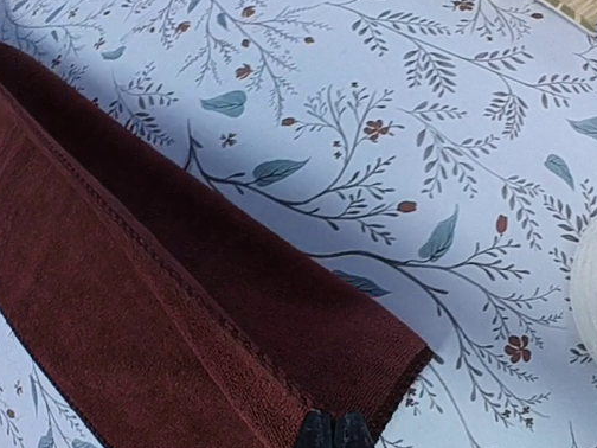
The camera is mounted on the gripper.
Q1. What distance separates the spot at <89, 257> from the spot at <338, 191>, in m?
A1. approx 0.165 meters

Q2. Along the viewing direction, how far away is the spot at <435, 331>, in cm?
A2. 18.2 centimeters.

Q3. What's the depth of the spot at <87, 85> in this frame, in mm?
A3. Looks like 285 millimeters.

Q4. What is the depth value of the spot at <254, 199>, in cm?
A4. The depth is 22.2 centimeters.

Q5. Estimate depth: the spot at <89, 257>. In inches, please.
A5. That's 9.4 inches.

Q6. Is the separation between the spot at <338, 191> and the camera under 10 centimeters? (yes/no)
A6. no

